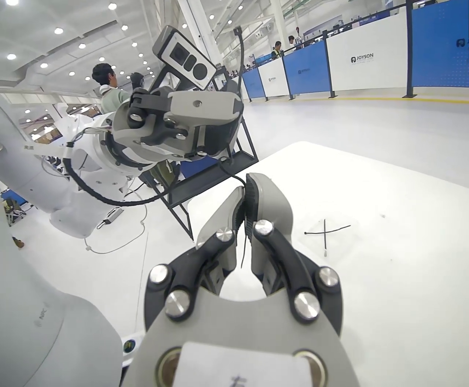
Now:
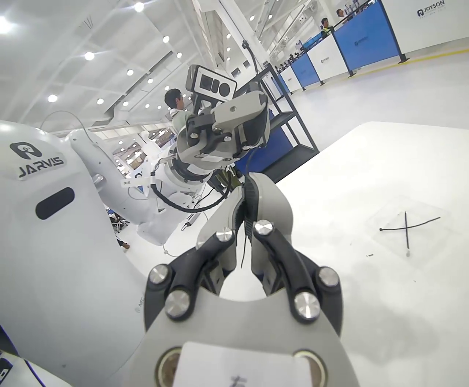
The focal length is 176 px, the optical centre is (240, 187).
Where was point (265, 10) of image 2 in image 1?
[226, 13]
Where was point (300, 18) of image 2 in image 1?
[257, 34]
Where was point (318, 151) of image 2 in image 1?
[257, 160]
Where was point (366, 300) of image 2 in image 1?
hidden
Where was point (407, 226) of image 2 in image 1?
[325, 231]
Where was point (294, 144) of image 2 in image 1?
[236, 149]
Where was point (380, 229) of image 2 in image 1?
[305, 233]
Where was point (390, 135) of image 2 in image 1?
[316, 155]
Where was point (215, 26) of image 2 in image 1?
[172, 10]
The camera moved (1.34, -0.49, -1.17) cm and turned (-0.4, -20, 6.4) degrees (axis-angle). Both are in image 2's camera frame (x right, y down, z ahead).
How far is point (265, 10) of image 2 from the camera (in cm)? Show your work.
In image 1: (226, 13)
Lens distortion: too large to triangulate
Estimated depth ≈ 474.0 cm
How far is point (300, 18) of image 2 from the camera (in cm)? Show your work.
In image 1: (257, 34)
Lens distortion: too large to triangulate
Estimated depth ≈ 456.2 cm
